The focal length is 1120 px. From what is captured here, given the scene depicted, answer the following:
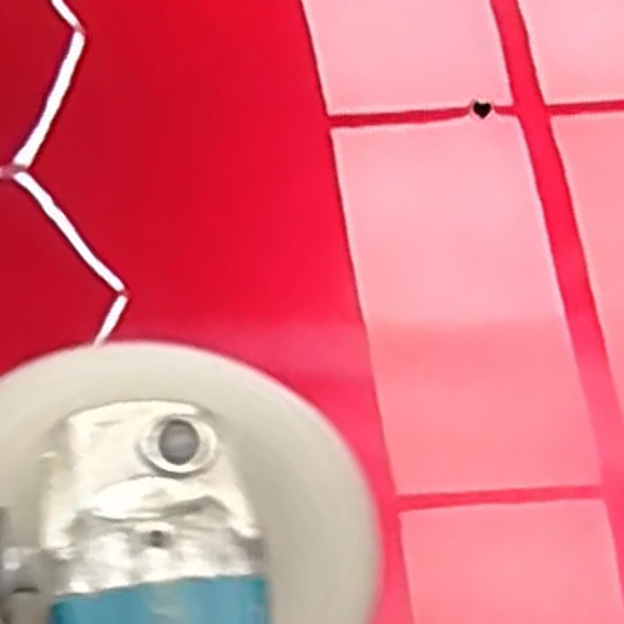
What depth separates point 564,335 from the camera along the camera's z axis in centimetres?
61.5

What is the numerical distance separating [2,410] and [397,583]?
0.704 feet

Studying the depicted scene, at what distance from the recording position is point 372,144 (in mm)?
2214

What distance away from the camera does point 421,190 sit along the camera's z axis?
2183mm

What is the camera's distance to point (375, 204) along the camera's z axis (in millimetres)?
2208

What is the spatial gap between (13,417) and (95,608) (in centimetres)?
18.3

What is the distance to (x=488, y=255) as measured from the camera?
215.5cm

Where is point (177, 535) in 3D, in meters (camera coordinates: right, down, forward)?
(-0.050, 0.083, 0.406)

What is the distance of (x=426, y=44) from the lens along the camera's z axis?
7.231 ft

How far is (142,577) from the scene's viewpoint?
0.393 m

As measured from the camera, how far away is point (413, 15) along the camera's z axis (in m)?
2.188

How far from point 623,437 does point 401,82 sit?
1726mm

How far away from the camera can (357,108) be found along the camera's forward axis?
7.438 feet

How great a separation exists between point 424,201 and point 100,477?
178.6cm

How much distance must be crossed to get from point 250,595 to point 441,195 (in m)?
1.819

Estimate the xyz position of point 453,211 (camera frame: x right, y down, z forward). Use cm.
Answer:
(26.4, -18.1, 216.8)

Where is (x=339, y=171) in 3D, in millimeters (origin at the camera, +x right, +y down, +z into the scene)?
(50, -266, 2240)
